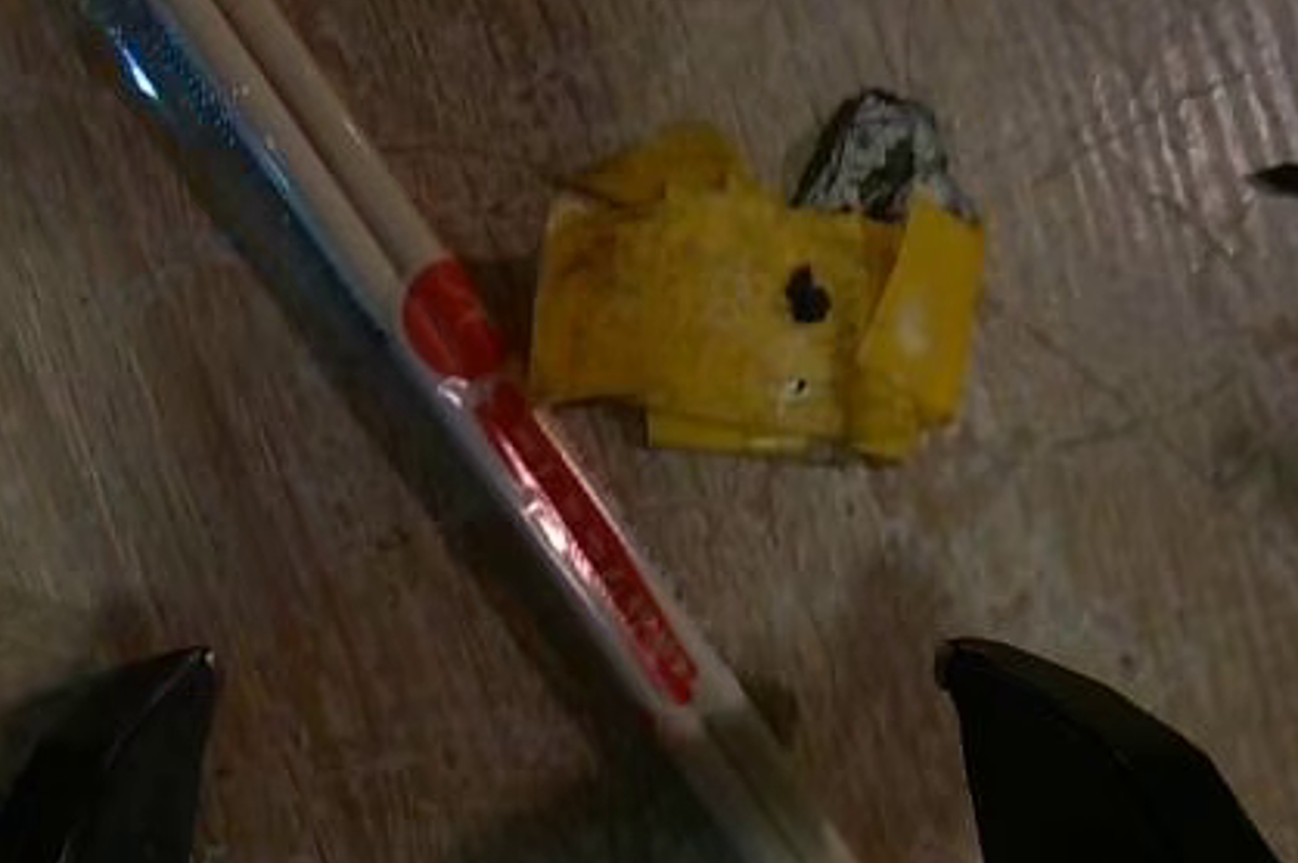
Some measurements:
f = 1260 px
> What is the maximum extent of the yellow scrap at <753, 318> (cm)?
Approximately 4.1 centimeters.
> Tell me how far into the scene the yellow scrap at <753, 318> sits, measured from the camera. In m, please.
Approximately 0.114 meters.
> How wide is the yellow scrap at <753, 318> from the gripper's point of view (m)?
Approximately 0.023 meters.
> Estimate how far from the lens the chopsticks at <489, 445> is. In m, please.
Approximately 0.113 meters.
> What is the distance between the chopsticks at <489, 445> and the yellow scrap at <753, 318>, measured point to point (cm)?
Approximately 2.6 centimeters.
